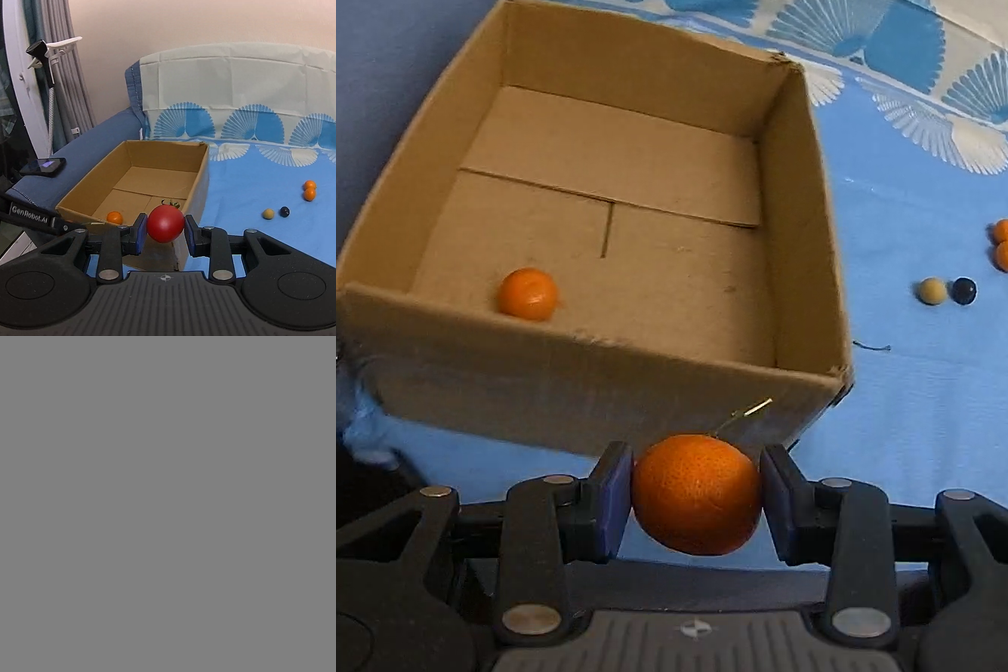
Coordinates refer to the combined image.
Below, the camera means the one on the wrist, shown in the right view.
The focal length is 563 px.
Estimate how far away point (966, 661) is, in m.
0.049
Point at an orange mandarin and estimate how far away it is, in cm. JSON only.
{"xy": [698, 494], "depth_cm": 12.6}
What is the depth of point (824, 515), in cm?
10.1
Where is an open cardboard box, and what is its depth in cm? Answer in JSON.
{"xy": [596, 398], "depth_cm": 30.0}
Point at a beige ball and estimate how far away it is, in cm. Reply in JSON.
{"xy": [932, 292], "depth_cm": 51.6}
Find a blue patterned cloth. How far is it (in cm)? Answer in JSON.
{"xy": [981, 405], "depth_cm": 47.0}
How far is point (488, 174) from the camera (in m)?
0.431
